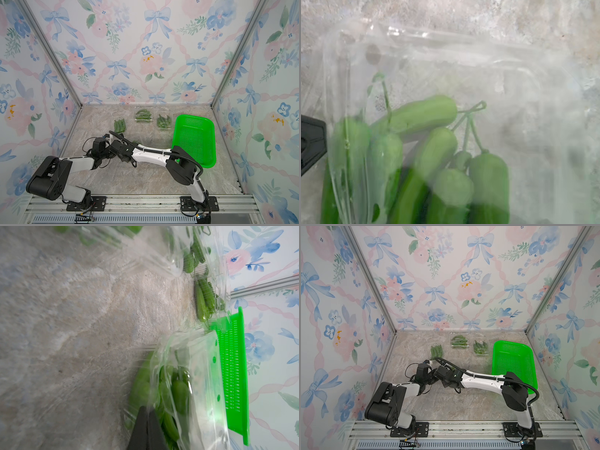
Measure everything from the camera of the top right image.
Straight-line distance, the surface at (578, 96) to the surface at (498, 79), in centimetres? 7.7 centimetres
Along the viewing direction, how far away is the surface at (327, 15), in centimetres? 16.7 centimetres
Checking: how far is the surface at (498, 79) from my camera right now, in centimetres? 22.4 centimetres
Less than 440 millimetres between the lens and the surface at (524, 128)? yes
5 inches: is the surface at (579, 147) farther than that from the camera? yes
